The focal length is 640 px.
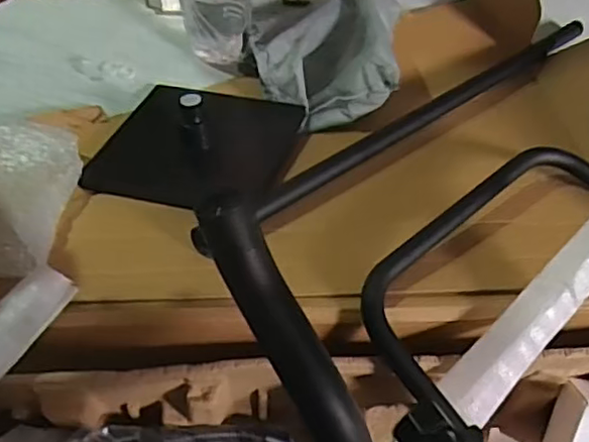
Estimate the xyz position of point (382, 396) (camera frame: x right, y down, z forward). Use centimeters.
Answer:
(7.4, 14.7, 53.7)

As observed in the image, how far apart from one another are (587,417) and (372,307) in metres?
0.21

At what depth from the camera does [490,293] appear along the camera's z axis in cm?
56.0

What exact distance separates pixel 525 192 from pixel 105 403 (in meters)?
0.46

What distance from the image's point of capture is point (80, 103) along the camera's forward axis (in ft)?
2.66

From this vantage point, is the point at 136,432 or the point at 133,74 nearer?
the point at 136,432

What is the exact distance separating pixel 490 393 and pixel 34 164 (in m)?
0.51

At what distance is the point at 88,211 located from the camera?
66.8 cm

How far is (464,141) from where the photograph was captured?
76.0cm

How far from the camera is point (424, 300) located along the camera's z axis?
55.7 centimetres

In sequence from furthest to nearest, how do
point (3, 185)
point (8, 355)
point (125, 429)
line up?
point (3, 185)
point (125, 429)
point (8, 355)

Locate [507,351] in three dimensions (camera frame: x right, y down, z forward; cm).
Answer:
(17.3, 10.6, 51.5)

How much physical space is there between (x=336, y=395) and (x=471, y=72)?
71.4cm

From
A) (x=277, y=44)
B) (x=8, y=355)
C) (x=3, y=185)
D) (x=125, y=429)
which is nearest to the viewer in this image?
(x=8, y=355)

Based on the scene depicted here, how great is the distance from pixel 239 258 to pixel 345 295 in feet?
0.99

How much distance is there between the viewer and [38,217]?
1.954ft

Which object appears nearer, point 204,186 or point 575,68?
point 204,186

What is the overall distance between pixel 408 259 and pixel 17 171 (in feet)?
1.38

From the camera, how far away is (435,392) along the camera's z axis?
50.9 centimetres

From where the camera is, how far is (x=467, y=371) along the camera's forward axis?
0.52m

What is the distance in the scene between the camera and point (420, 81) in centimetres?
86.8

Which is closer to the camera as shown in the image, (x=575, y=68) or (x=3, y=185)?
(x=3, y=185)

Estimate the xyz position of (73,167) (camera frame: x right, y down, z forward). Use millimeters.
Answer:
(-240, -58, 701)
